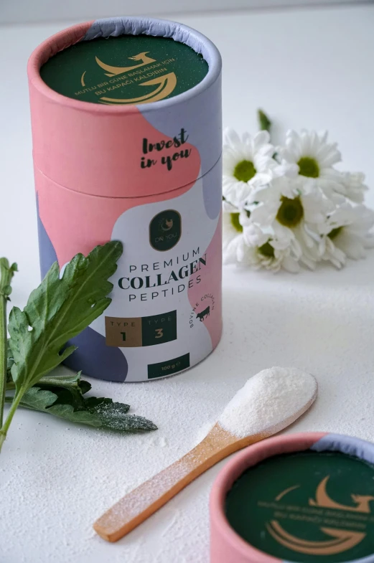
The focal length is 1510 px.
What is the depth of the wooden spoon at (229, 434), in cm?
59.7
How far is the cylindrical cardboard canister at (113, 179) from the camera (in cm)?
61.7
